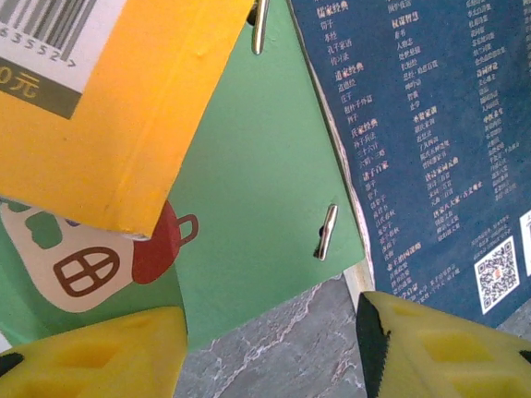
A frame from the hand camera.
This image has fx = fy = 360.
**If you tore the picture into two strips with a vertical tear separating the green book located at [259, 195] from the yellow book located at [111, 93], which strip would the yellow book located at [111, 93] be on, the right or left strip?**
left

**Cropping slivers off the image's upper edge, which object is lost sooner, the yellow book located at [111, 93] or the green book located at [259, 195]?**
the yellow book

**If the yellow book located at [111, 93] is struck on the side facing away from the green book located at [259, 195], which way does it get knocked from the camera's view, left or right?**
right

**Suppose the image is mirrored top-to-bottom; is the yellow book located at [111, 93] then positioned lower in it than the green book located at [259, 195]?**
yes

